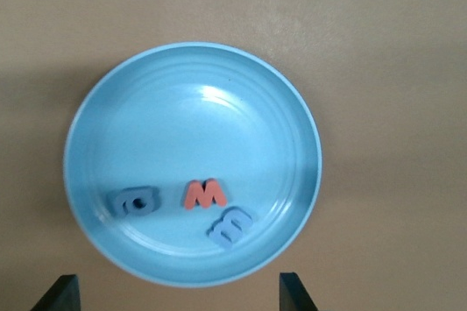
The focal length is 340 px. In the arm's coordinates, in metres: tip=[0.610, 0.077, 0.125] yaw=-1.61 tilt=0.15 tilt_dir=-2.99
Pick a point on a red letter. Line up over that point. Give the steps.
Red letter: at (204, 194)
Spot straight below the gripper: (183, 188)
Error right in the image ≈ 0.017 m
Error up in the image ≈ -0.005 m
Image right, in the arm's axes = (cos(yaw), sin(yaw)) = (cos(-1.61), sin(-1.61)) = (-0.039, -0.999)
Image up, in the arm's axes = (-sin(yaw), cos(yaw)) = (0.999, -0.039)
Move = error right × image right + error up × image up = 0.017 × (-0.039, -0.999) + (-0.005) × (0.999, -0.039) = (-0.006, -0.017) m
Goal = tip + move = (0.610, 0.077) + (-0.006, -0.017) = (0.604, 0.060) m
Distance to move = √((-0.006)² + (-0.017)²) = 0.018 m
Lined up already (within 0.02 m)? 0.018 < 0.02, so yes
